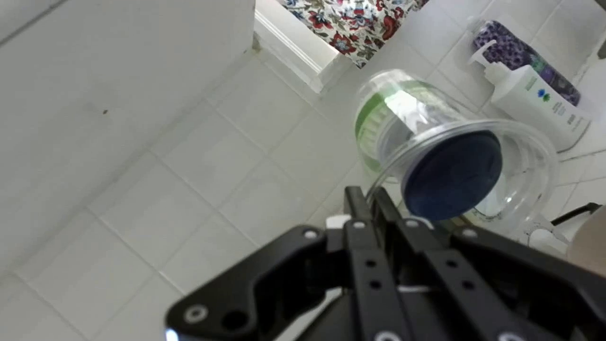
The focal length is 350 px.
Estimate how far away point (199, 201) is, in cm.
49.8
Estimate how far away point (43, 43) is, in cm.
23.9
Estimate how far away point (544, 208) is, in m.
0.482
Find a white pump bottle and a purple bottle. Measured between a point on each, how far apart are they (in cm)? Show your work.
White pump bottle: pixel (524, 96), depth ≈ 54.0 cm
Purple bottle: pixel (512, 52), depth ≈ 62.3 cm
Offset across the image ≈ 10.1 cm
Depth offset = 62.3 - 54.0 = 8.3 cm
Total distance = √(offset across the image² + depth offset²) = √(10.1² + 8.3²) = 13.1 cm
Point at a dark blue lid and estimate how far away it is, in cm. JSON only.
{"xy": [453, 178], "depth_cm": 16.8}
